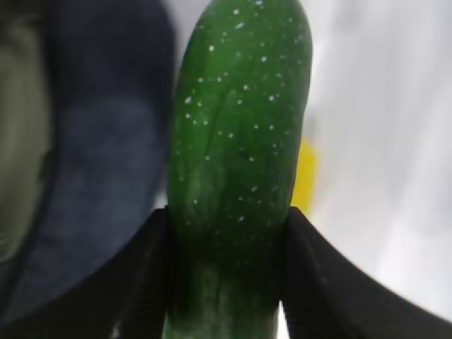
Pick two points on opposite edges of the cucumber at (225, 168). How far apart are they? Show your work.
Real size: about 3.8 cm
Edges: (169, 161), (294, 178)
Apparent size = sqrt((294 - 169)^2 + (178 - 161)^2) = 126 px
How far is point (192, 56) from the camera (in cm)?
10.2
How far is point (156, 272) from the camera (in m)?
0.09
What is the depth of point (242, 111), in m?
0.10
